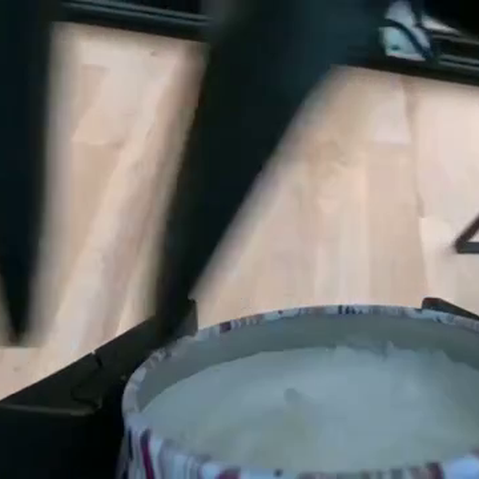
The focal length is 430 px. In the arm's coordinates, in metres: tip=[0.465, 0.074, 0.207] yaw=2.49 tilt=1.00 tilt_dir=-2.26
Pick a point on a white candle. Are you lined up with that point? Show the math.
White candle: at (342, 393)
Going straight down, the gripper lands at: (258, 460)
Error right in the picture ≈ 0.002 m
Error up in the picture ≈ -0.026 m (measured parallel to the ground, though from here the point appears above the landing spot)
Picture right, in the arm's axes = (cos(yaw), sin(yaw)) = (cos(2.49), sin(2.49)) = (-0.795, 0.606)
Picture up, in the arm's axes = (-sin(yaw), cos(yaw)) = (-0.606, -0.795)
Move = error right * picture right + error up * picture up = 0.002 * (-0.795, 0.606) + (-0.026) * (-0.606, -0.795) = (0.014, 0.022) m
Goal = tip + move = (0.465, 0.074) + (0.014, 0.022) = (0.479, 0.096) m
Distance to move = sqrt(0.014^2 + 0.022^2) = 0.026 m
Lined up (within 0.02 m)? 0.026 >= 0.02, so no
